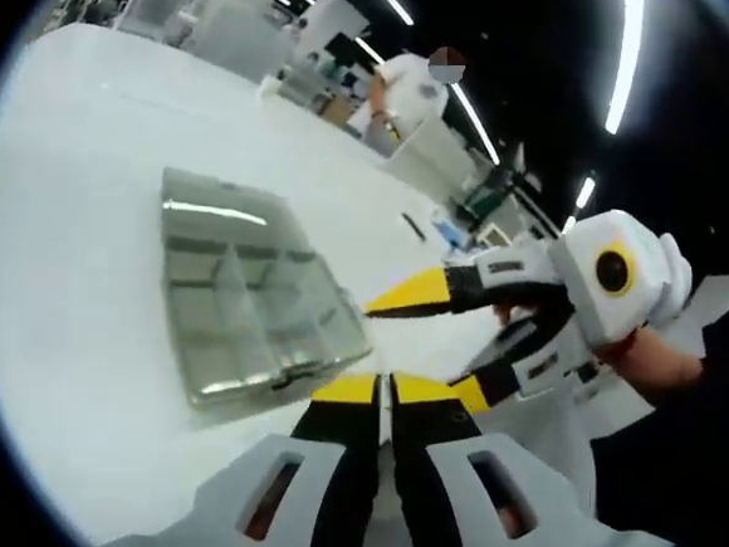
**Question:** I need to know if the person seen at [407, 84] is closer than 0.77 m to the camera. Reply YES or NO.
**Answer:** NO

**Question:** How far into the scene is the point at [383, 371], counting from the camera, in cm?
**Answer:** 29.4 cm

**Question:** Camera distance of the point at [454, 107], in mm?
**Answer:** 4216 mm

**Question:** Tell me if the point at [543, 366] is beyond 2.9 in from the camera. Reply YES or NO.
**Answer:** YES

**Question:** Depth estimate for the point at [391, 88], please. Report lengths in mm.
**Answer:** 1313 mm

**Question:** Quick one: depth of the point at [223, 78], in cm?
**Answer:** 62.5 cm

